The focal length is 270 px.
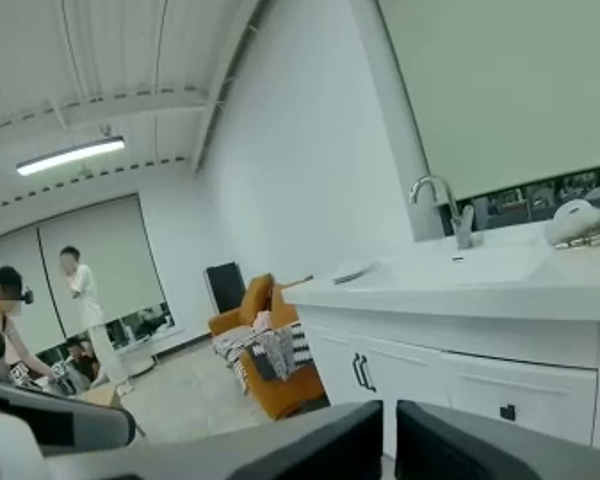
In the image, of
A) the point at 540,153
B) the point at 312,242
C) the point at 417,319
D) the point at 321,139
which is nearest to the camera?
the point at 417,319

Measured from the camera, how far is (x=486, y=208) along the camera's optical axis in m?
1.034

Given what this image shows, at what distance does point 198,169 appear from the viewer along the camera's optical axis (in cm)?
486.4

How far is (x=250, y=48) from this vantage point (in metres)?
2.229

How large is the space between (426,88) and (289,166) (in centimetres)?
107.0

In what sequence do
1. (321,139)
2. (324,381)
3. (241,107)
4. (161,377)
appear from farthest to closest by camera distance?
(161,377), (241,107), (321,139), (324,381)

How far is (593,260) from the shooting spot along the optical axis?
0.292m

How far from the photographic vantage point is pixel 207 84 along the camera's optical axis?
3039 mm

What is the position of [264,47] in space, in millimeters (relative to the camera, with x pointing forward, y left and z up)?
(1977, 356, 1494)

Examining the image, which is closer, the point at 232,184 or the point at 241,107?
the point at 241,107

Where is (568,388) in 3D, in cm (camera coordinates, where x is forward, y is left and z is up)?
(22.6, -38.4, -22.0)

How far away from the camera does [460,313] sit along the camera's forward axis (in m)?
0.357

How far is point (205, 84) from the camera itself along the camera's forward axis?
3.026m

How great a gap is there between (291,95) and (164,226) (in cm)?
361.5

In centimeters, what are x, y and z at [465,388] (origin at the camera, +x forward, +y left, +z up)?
(40.6, -31.0, -29.5)

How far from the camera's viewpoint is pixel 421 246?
98.6cm

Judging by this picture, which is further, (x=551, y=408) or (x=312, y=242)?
(x=312, y=242)

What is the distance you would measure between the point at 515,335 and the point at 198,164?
5126mm

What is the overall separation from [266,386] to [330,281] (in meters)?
0.680

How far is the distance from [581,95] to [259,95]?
216.3 centimetres

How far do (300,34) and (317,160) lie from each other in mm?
818

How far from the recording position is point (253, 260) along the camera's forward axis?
317.5 centimetres

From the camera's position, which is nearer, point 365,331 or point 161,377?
point 365,331
